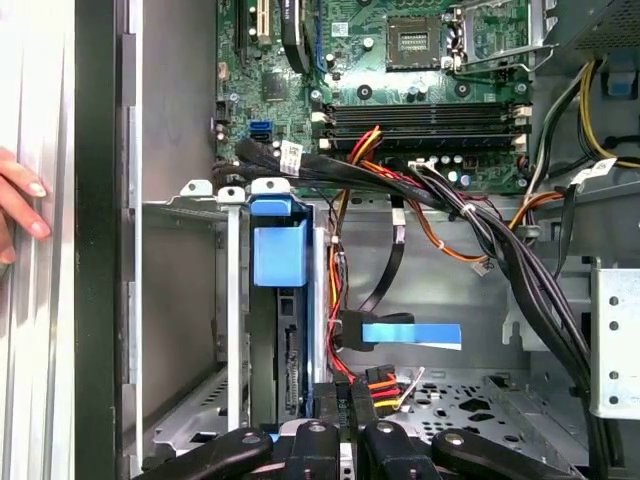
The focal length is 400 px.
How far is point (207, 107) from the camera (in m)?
0.305
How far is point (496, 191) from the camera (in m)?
0.302
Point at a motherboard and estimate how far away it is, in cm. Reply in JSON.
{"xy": [314, 72], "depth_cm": 31.4}
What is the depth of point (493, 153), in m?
0.301
